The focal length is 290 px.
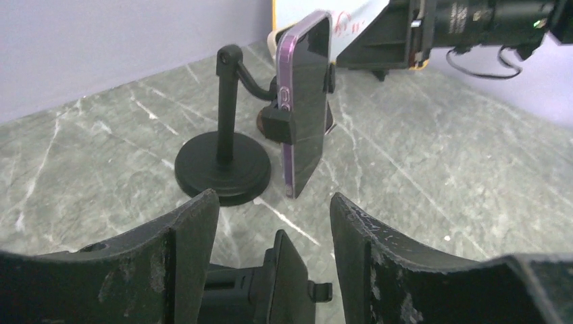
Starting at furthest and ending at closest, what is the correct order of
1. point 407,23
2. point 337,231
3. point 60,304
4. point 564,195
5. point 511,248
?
point 564,195
point 511,248
point 407,23
point 337,231
point 60,304

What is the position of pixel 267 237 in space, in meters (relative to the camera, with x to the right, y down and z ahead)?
(-0.018, 0.076, 0.301)

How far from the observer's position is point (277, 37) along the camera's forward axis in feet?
1.08

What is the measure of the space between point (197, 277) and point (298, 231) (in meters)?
0.21

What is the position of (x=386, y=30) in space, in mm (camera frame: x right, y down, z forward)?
(107, -142, 308)

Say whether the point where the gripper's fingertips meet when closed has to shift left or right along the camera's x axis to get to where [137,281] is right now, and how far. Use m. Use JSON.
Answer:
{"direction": "left", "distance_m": 0.029}

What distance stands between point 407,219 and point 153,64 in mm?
439

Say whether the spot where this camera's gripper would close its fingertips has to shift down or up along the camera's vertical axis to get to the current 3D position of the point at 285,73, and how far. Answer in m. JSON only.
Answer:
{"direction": "up", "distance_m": 0.074}

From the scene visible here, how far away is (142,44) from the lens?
1.431 feet

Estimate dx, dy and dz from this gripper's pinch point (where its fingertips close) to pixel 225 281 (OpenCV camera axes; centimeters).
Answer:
(-3.7, 6.6, 5.6)

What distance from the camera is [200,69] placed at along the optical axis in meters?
0.51

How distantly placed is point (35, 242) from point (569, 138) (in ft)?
2.80

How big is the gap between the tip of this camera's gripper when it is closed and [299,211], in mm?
186

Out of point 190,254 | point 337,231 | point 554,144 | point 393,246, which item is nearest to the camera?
point 393,246

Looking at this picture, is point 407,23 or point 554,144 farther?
point 554,144

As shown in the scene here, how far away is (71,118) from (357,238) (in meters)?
0.41

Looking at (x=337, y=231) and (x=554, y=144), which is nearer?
(x=337, y=231)

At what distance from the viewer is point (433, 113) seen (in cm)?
54.6

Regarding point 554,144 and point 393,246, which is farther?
point 554,144

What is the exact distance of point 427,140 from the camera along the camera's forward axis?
47.7cm

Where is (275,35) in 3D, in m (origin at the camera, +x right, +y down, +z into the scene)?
(-0.012, -0.147, 0.333)

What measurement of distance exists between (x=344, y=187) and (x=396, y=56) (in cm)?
16.3

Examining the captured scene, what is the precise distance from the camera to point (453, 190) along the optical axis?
0.40 m

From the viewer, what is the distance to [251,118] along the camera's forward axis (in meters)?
0.43

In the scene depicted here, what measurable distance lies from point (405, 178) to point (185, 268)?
0.36 m

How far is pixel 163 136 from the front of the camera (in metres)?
0.38

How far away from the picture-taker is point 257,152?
14.37 inches
